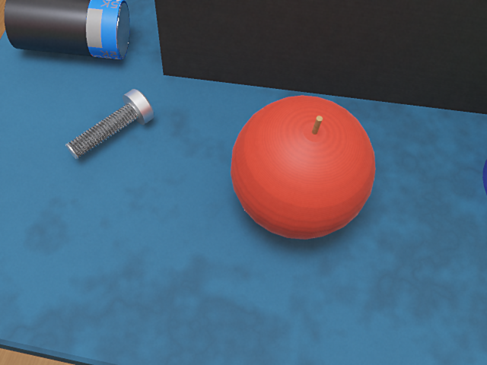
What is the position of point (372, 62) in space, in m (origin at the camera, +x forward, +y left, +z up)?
(0.267, -0.069, 0.064)

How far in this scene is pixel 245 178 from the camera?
21.7 cm

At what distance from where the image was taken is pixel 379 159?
278 millimetres

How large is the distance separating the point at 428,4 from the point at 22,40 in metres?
0.213

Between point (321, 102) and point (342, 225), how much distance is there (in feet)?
0.184

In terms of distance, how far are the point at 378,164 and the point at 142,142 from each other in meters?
0.131

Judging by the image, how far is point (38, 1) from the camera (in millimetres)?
269

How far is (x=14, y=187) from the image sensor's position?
0.255 metres

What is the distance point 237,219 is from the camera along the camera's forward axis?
255mm

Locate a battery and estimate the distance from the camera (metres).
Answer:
[69,26], 0.270 metres

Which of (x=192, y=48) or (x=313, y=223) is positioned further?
(x=192, y=48)

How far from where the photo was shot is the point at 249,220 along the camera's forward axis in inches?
10.07

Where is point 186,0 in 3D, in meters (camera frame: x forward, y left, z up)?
(0.241, 0.027, 0.088)

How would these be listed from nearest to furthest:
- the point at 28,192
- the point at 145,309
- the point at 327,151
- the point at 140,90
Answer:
the point at 327,151 < the point at 145,309 < the point at 28,192 < the point at 140,90

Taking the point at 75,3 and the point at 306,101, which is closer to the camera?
the point at 306,101

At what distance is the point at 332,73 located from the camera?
0.278 metres

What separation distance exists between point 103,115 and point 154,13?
82mm

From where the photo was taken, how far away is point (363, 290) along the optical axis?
243mm
